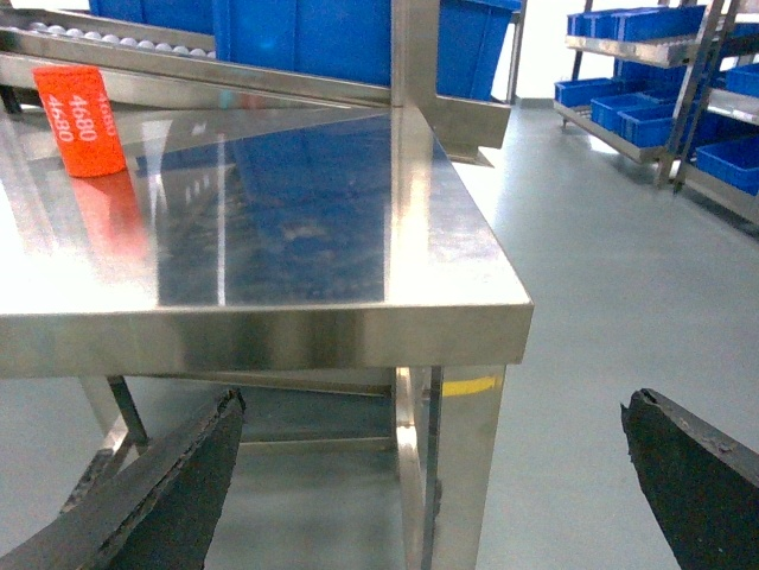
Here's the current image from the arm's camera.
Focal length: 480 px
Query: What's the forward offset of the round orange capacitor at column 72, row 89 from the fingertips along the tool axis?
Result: About 32.6 centimetres.
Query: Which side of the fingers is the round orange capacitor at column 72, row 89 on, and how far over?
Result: Something like 26.4 centimetres to the left.
